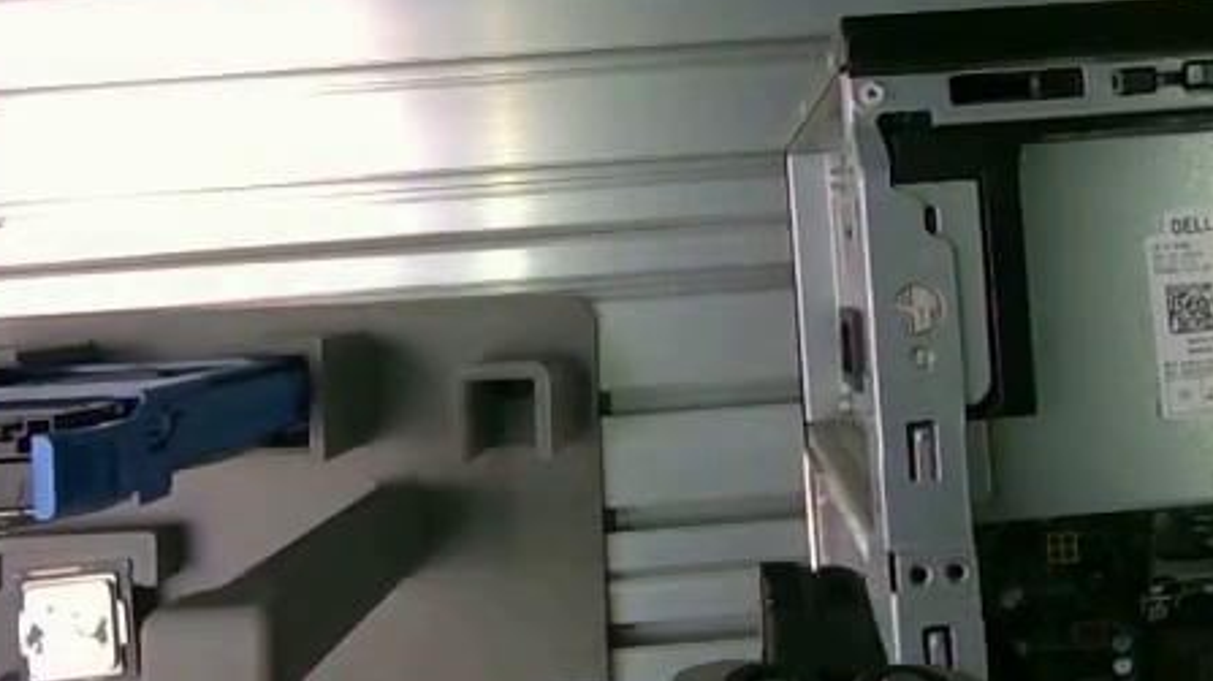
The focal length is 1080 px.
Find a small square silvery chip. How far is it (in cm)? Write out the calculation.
Position in the image: (71, 614)
Endpoints: (20, 632), (125, 624)
Span in pixels = √((125 − 20)² + (632 − 624)²) = 105 px
True span ≈ 3.3 cm
Distance = focal length × true span / span in pixels = 1080 × 3.3 / 105 = 33.9 cm
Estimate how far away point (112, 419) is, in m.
0.23
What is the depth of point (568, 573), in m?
0.36
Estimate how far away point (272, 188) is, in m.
0.37
